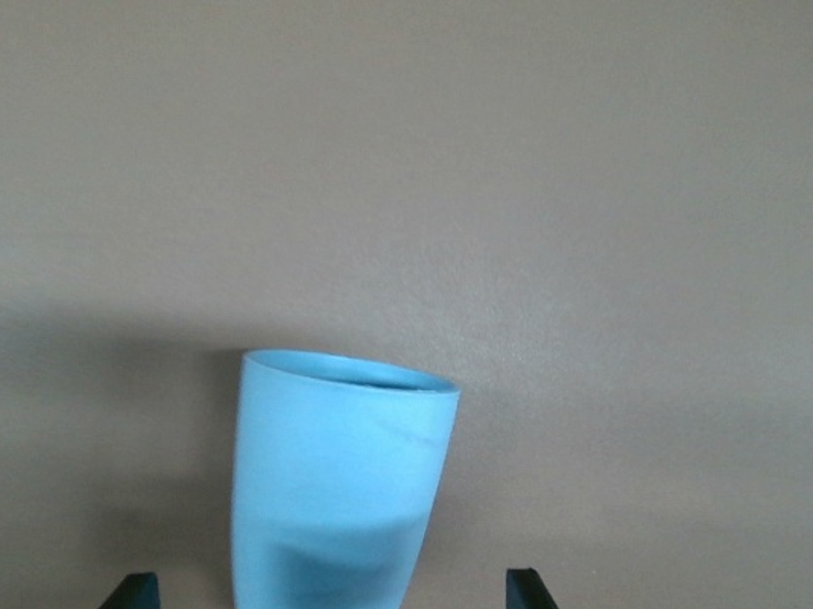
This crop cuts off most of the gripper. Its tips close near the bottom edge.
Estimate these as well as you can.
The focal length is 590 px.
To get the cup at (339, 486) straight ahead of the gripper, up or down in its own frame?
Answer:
Shift up.
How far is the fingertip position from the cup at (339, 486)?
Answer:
I estimate 26 millimeters.
